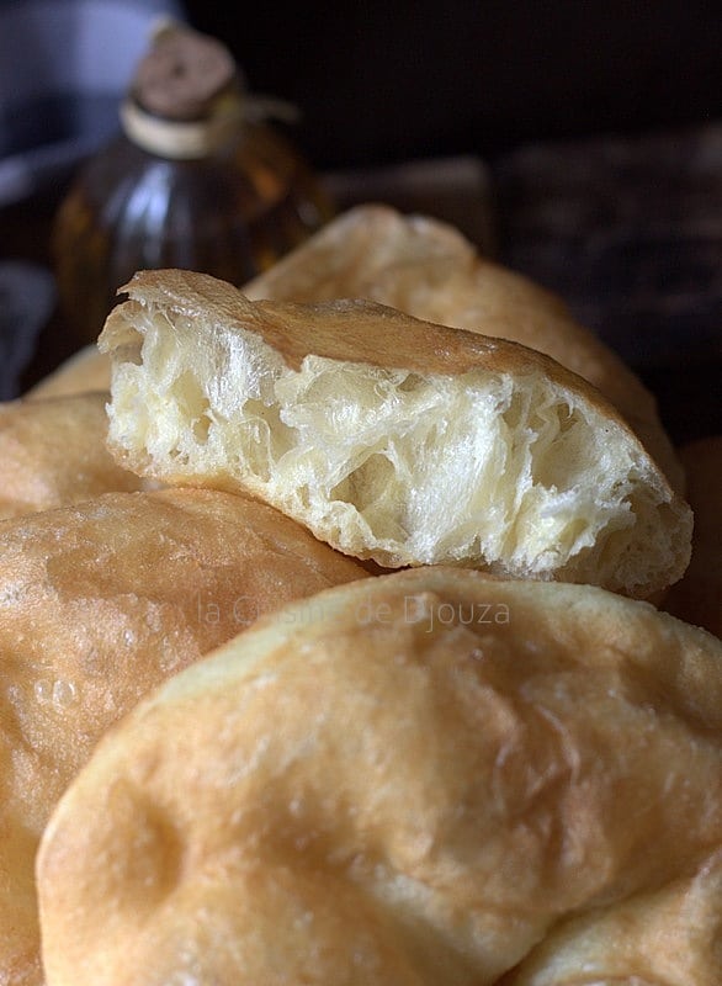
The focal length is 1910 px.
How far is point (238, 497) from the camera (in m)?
0.362
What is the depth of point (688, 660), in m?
0.335
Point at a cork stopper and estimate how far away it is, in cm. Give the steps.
Position in the image: (184, 95)
Edges: (174, 158), (195, 31)
Size in the image = sqrt((195 - 174)^2 + (158 - 31)^2) = 129 px
Real size: about 3.4 cm
Depth = focal length * real size / size in the image = 1910 * 3.4 / 129 = 50.3 cm
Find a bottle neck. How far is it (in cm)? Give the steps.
Position in the image: (182, 130)
Edges: (125, 131), (242, 126)
Size in the image = sqrt((242 - 125)^2 + (131 - 126)^2) = 117 px
Real size: about 3.2 cm
Depth = focal length * real size / size in the image = 1910 * 3.2 / 117 = 52.2 cm
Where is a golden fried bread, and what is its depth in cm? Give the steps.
Position in the image: (389, 433)
Edges: (99, 344), (690, 531)
Size in the image = sqrt((690 - 99)^2 + (531 - 344)^2) = 620 px
Real size: about 11.4 cm
Depth = focal length * real size / size in the image = 1910 * 11.4 / 620 = 35.1 cm
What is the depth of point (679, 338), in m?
0.550
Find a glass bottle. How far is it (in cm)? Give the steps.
Position in the image: (182, 184)
Edges: (64, 322), (256, 100)
Size in the image = sqrt((256 - 64)^2 + (322 - 100)^2) = 294 px
Real size: about 8.1 cm
Depth = focal length * real size / size in the image = 1910 * 8.1 / 294 = 52.6 cm
